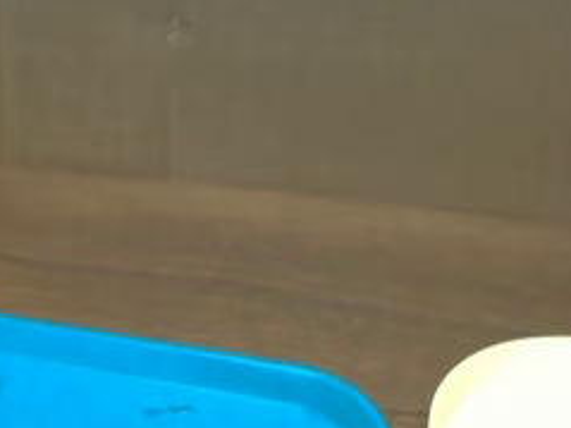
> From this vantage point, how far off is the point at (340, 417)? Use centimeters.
approximately 38.3 centimeters
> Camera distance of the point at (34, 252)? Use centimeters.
approximately 51.7 centimeters
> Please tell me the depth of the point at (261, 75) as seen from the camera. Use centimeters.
approximately 61.5 centimeters
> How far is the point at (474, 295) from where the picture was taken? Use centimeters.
approximately 52.0 centimeters
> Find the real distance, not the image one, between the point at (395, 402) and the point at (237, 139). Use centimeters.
approximately 29.3 centimeters
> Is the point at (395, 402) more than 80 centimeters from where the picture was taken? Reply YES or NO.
NO
